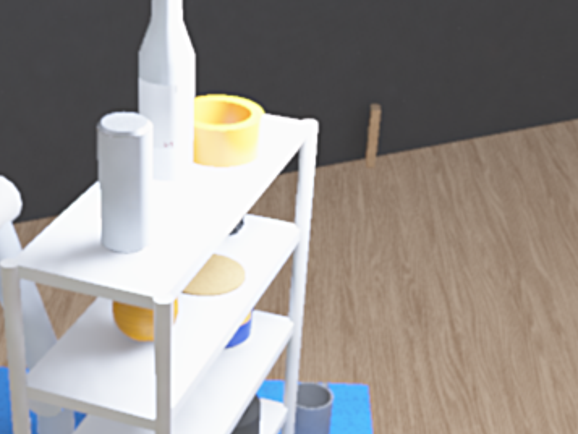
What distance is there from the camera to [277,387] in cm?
206.6

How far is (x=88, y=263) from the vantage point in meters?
1.204

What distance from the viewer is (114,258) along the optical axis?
47.84 inches

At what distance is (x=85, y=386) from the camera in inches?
49.84

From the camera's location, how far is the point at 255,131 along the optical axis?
1419mm
